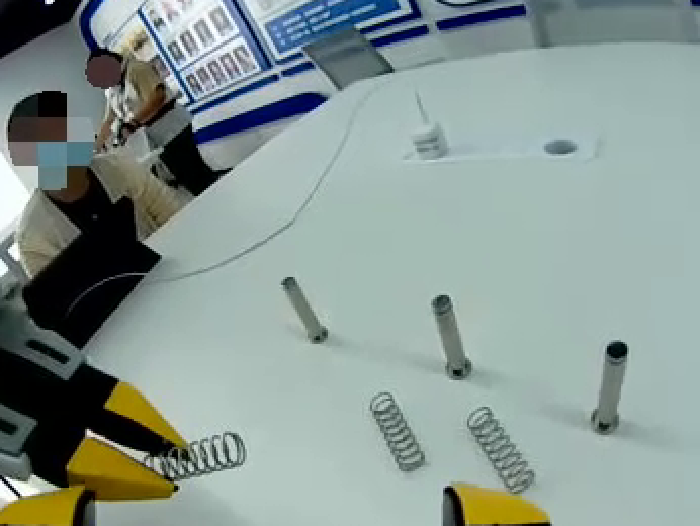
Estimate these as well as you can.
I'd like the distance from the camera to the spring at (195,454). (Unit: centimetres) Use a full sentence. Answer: Seen from the camera, the spring at (195,454) lies at a depth of 17 cm.
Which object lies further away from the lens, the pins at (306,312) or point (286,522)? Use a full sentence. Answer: Comparing how far the pins at (306,312) and point (286,522) are from the camera, the farther is the pins at (306,312).
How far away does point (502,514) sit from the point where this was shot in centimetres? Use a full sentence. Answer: In this image, the depth of point (502,514) is roughly 8 cm.
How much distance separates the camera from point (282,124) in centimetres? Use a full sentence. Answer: The depth of point (282,124) is 315 cm.
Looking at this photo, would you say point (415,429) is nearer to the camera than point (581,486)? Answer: No.
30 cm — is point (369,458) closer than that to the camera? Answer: Yes.
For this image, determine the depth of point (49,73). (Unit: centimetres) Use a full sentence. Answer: Point (49,73) sits 347 cm from the camera.
